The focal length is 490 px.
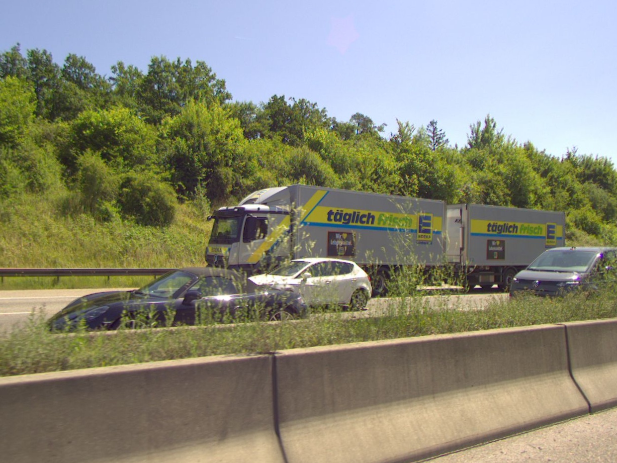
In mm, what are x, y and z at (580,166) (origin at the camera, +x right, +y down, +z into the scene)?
(37934, -8668, 73908)

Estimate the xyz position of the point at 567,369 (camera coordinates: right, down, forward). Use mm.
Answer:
(2578, 1337, 5191)

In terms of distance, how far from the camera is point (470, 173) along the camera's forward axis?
56.1 metres

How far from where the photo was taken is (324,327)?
3.79 meters

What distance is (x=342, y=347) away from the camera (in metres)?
3.52

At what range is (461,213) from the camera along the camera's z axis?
2241cm

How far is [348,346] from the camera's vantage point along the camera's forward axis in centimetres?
355

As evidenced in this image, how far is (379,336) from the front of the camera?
437cm

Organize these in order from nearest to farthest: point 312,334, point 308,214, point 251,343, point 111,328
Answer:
1. point 251,343
2. point 312,334
3. point 111,328
4. point 308,214

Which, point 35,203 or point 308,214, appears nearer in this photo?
point 308,214

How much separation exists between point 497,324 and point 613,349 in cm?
196

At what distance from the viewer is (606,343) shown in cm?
573

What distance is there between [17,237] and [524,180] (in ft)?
171

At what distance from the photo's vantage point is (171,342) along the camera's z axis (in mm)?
3424

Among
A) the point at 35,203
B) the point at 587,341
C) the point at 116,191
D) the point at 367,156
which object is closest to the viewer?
the point at 587,341

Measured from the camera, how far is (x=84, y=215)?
24983 millimetres

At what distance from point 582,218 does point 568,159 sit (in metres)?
18.6

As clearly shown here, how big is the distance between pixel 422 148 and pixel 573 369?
44169mm

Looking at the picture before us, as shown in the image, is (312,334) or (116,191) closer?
(312,334)

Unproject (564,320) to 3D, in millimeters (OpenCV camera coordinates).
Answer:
(2603, 888, 5322)

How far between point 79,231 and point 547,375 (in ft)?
76.4

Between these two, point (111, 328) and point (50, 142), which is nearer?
point (111, 328)

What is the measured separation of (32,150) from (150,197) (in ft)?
23.8
